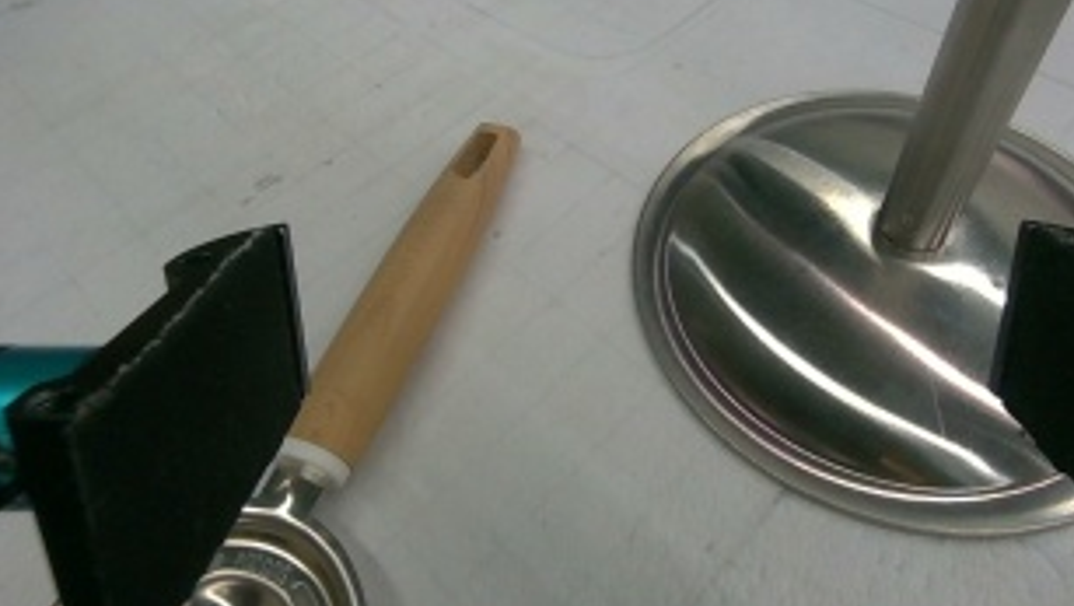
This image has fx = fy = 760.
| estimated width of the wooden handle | 2.0 cm |
